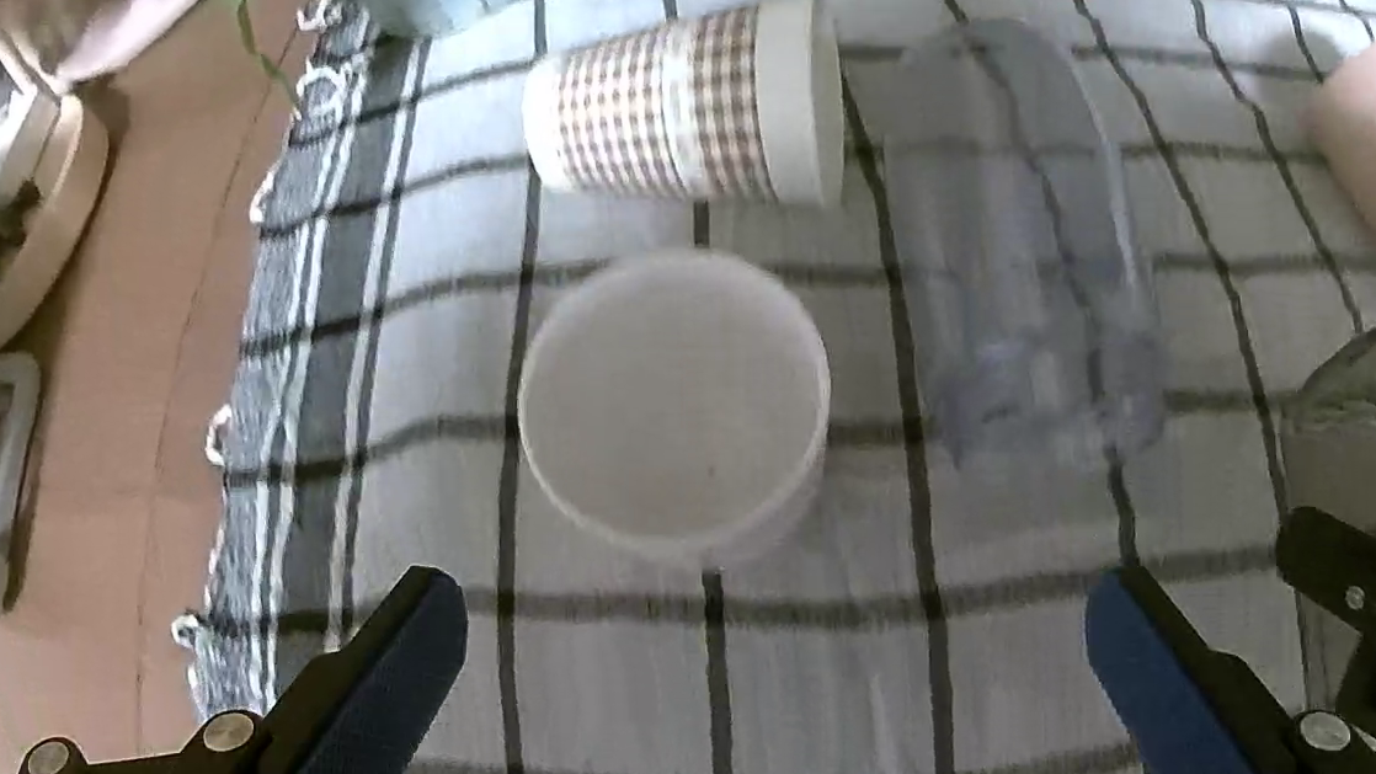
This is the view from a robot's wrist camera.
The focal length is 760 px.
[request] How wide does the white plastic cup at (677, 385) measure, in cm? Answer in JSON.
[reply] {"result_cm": 6.9}
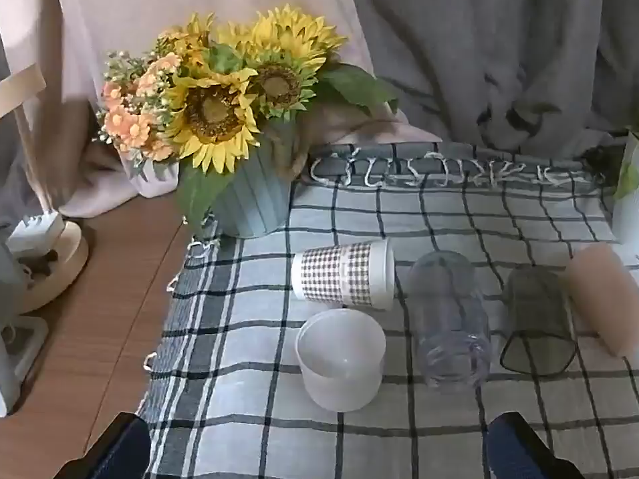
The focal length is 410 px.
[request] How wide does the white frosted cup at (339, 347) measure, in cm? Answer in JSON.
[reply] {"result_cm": 6.3}
